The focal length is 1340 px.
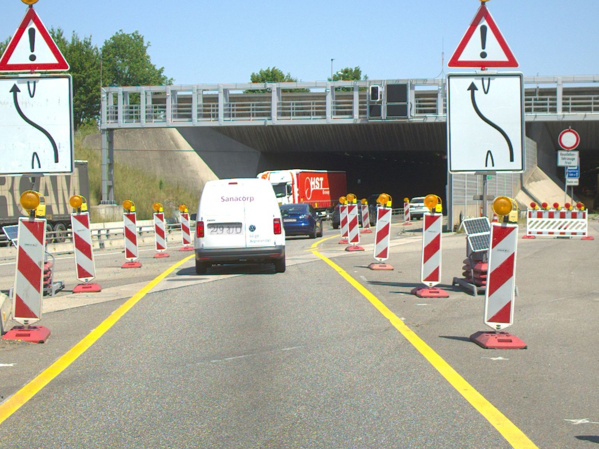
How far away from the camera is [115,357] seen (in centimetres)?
1280

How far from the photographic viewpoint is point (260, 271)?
26.4m

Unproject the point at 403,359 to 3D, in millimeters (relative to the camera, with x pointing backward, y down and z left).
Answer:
(-12867, 1290, -996)

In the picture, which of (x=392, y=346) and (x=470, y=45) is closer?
(x=392, y=346)

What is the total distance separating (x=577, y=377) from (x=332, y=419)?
3.13 metres

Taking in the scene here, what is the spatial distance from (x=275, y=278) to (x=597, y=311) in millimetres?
7469

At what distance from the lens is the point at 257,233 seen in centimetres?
2467

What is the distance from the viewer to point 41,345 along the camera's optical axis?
1361cm

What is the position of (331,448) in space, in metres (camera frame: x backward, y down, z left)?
(-8.33, 1.38, -0.20)

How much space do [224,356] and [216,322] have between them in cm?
334

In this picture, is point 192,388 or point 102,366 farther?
point 102,366

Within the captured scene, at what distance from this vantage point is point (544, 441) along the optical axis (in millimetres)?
8737

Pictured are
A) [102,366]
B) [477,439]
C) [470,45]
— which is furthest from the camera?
[470,45]

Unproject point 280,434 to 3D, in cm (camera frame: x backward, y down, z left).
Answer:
(-878, 137, 13)

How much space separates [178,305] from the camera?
18.8m

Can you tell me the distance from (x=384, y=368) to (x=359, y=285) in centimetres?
1061

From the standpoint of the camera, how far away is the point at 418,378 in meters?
11.6

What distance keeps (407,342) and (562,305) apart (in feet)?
18.7

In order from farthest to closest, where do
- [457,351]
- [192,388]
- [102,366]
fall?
1. [457,351]
2. [102,366]
3. [192,388]

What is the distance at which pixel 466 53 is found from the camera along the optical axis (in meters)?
21.5

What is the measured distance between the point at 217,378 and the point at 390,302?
831 cm

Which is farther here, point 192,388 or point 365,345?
point 365,345

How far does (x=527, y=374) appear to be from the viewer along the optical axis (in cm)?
1189
